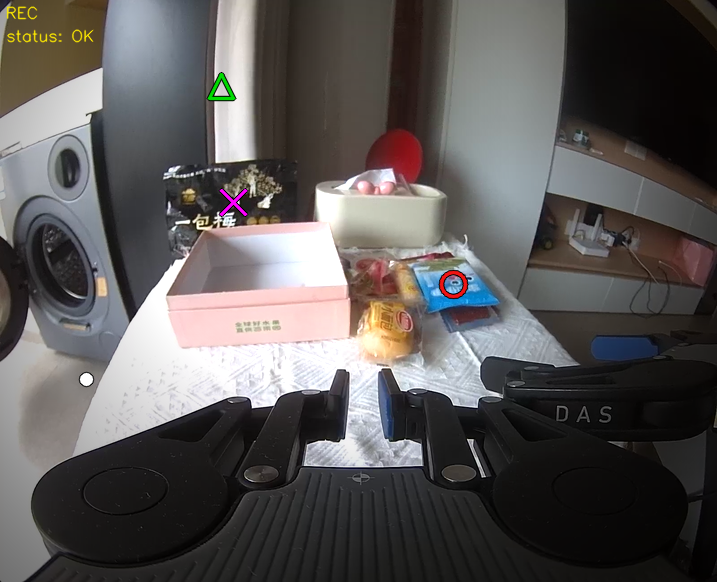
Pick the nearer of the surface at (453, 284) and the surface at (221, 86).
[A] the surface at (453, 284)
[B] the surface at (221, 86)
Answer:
A
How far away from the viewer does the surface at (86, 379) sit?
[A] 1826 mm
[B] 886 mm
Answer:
B
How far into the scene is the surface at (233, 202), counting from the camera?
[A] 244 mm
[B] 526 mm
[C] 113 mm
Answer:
B
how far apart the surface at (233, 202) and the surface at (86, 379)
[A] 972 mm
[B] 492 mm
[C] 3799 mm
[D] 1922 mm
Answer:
A
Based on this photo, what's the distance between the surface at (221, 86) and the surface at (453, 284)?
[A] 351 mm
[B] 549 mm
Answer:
B
